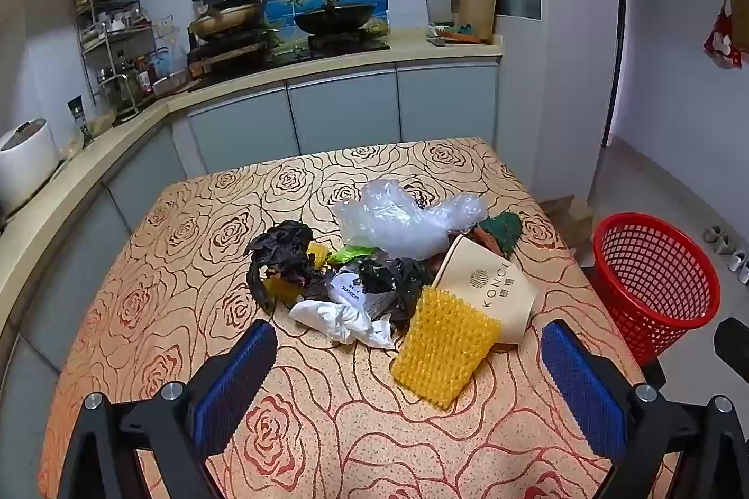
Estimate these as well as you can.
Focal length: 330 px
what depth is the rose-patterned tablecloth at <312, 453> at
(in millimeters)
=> 194 millimeters
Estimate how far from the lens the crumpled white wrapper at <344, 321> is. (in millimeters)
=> 251 millimeters
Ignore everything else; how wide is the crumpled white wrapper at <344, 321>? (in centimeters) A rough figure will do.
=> 3 centimeters
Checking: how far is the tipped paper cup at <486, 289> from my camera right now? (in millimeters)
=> 260 millimeters
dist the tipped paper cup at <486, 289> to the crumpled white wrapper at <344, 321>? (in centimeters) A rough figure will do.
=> 12 centimeters
